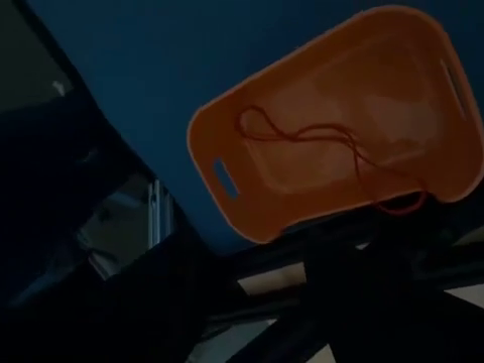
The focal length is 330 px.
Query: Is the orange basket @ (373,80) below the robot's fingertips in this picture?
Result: No
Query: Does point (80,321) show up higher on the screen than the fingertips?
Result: No
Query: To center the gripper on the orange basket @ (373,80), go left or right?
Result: Right
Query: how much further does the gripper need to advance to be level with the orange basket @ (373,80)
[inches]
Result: Approximately 4.6 inches
